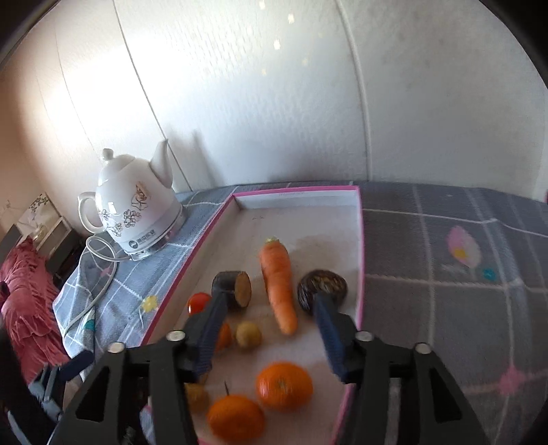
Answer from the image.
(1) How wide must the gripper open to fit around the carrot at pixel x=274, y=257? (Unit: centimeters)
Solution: around 2.3 cm
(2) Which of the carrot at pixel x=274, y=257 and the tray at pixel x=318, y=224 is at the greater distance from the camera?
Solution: the tray
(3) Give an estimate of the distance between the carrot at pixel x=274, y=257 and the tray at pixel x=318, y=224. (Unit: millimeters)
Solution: around 85 mm
